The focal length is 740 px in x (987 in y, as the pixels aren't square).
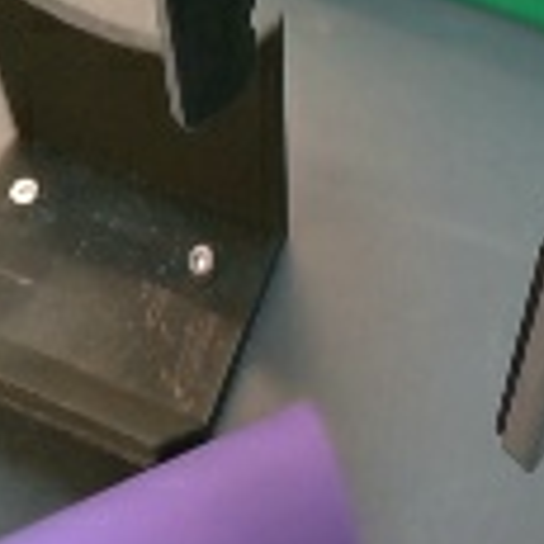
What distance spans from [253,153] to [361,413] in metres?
0.08

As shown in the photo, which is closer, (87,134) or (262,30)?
(262,30)

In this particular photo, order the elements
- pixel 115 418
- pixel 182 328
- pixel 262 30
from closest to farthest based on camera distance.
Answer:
pixel 115 418
pixel 262 30
pixel 182 328

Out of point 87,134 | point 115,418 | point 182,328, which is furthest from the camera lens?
point 87,134

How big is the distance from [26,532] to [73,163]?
14.6cm

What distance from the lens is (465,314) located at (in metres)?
0.27

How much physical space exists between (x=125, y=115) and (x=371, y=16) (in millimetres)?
137

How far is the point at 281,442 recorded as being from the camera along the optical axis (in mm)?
193

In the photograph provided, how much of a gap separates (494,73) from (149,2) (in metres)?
0.17

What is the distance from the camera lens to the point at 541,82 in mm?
335

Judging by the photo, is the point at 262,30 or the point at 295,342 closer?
the point at 262,30

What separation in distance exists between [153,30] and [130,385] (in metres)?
0.16

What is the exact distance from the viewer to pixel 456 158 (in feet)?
1.03

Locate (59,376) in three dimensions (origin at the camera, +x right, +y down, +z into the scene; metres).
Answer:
(-0.069, 0.026, 0.244)

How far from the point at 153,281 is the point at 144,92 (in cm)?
5.1

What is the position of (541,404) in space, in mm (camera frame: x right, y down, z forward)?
(46, 17, 123)

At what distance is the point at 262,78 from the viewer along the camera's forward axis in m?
0.25

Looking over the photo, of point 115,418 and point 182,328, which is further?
point 182,328

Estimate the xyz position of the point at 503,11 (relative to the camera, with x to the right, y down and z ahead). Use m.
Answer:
(0.112, -0.094, 0.359)

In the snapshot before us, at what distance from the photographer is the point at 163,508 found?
18.5cm

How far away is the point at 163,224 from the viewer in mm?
291

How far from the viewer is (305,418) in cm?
19.7

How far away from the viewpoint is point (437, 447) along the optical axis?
0.806 feet
